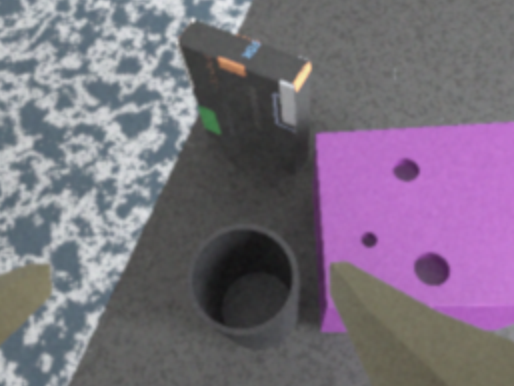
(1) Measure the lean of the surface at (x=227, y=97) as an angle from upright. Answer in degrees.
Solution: 0
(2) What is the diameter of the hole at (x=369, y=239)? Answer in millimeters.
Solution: 8
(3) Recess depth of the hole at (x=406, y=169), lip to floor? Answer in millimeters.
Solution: 7
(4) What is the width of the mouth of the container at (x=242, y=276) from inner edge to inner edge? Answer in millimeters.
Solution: 48
